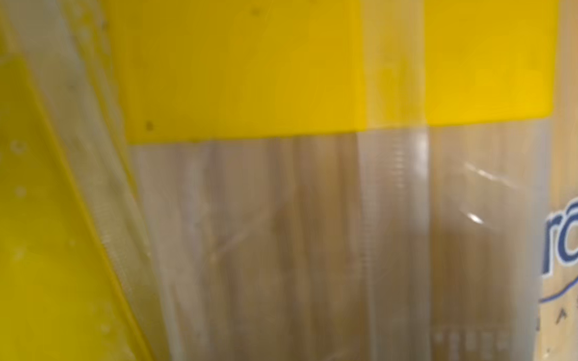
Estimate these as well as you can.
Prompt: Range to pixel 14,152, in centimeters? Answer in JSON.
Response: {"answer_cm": 8.7}

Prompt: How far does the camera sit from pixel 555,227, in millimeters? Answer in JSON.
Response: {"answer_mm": 78}

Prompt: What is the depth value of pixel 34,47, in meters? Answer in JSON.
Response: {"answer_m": 0.081}

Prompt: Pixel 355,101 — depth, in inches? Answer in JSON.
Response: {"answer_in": 2.0}

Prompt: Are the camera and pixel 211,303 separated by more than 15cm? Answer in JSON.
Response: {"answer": false}

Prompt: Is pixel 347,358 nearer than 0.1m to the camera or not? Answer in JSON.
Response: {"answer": true}

